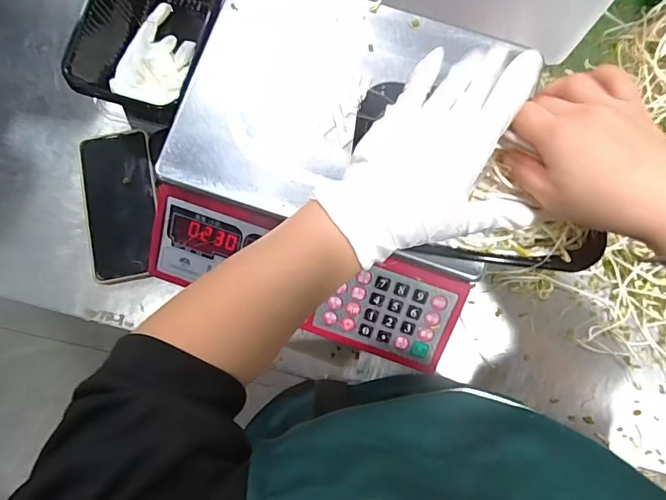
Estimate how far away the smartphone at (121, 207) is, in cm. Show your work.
Edges: (112, 134), (129, 281)
Real size across the view ≈ 15.6 cm
Apparent size = √((129 − 112)² + (281 − 134)²) = 148 px
Focal length ≈ 430 px
Distance = focal length × real size / apparent size = 430 × 15.6 / 148 = 45.3 cm
